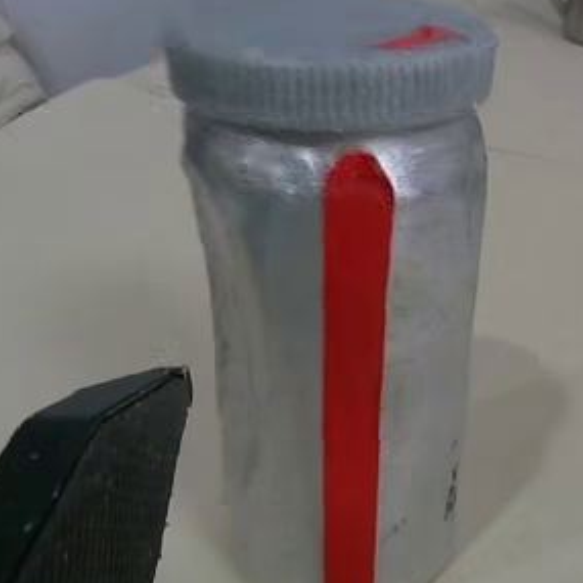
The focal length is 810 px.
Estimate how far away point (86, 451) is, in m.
0.072
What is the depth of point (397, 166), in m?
0.124
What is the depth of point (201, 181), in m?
0.131
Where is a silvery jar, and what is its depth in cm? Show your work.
Location: (338, 383)
Endpoints: (211, 293), (472, 311)
Size in pixels = √((472 − 211)² + (311 − 293)²) = 262 px
True size ≈ 4.7 cm
Distance from the camera = focal length × true size ÷ size in pixels = 810 × 4.7 ÷ 262 = 14.5 cm
